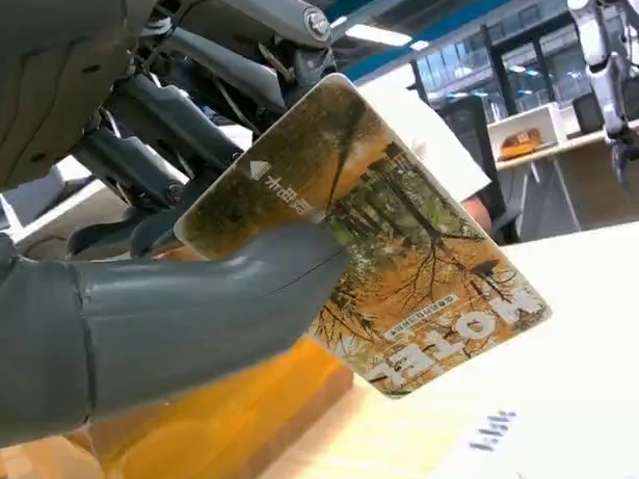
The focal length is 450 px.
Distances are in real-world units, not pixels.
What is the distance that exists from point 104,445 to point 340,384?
150 millimetres

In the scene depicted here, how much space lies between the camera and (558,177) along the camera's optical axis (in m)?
2.745

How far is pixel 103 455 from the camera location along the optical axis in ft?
0.550

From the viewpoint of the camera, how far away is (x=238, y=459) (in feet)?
0.707

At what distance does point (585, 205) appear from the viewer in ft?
9.396

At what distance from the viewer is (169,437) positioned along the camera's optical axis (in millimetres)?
189

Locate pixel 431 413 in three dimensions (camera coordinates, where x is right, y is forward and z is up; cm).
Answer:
(5.7, 23.3, -8.9)

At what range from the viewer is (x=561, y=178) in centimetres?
274.4

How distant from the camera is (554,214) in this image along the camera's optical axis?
2.799 m

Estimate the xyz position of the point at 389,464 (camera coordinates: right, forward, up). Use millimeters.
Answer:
(31, 201, -101)

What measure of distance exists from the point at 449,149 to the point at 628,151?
1.525 meters

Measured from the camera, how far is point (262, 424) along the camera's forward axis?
0.230 m

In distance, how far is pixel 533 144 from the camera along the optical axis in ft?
9.689

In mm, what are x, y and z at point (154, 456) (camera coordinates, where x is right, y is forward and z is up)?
(-68, 182, -90)
